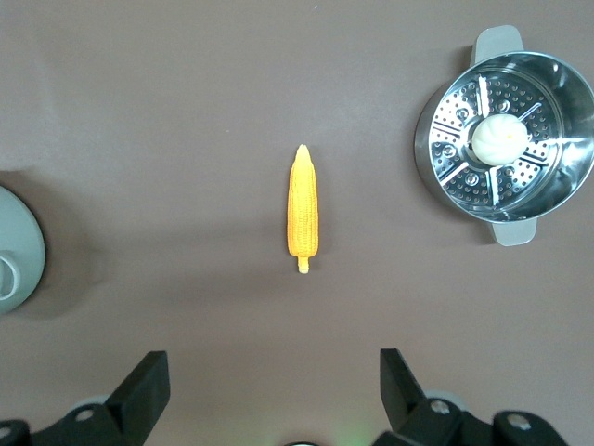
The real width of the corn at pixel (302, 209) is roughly 46 millimeters.
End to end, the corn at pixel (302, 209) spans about 209 millimeters.
